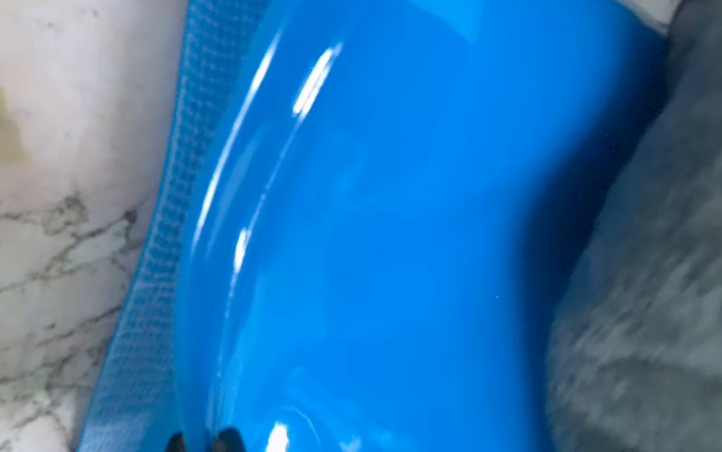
Query: Give me the range from the camera to the spot at pixel (512, 12). Report lengths in m. No need to be exact.
Result: Maybe 0.11 m.
Query: Estimate the real-world distance between the spot at pixel (671, 175) and the spot at pixel (563, 401). Report lengths in m. No need to be exact.
Result: 0.05 m
Query: please estimate depth for the spot at pixel (125, 7)
Report lengths in m. No need to be exact.
Result: The depth is 0.08 m.
Query: The spot at pixel (671, 175) — depth? Report lengths in m. No need to be exact.
Result: Roughly 0.13 m.
